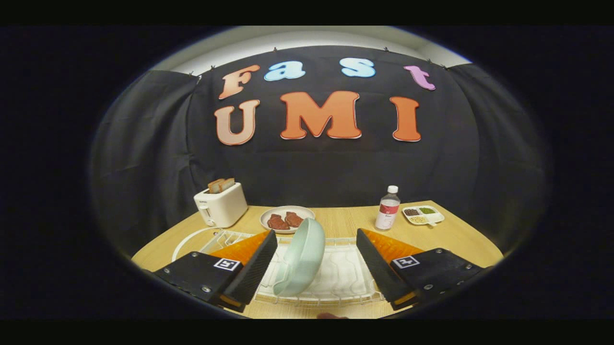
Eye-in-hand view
Question: Quick check: how far is the spot at (x=354, y=189) from the spot at (x=404, y=126)?
A: 242 millimetres
B: 684 millimetres
C: 406 millimetres
D: 144 millimetres
Answer: C

Question: Which is further off, the spot at (x=217, y=219) or the spot at (x=404, y=126)?
A: the spot at (x=217, y=219)
B: the spot at (x=404, y=126)
Answer: B

Question: Depth reading at the spot at (x=284, y=246)?
A: 392 millimetres
B: 667 millimetres
C: 1132 millimetres
Answer: A

Question: What's the camera's distance to the spot at (x=315, y=80)?
A: 570 millimetres
B: 337 millimetres
Answer: A

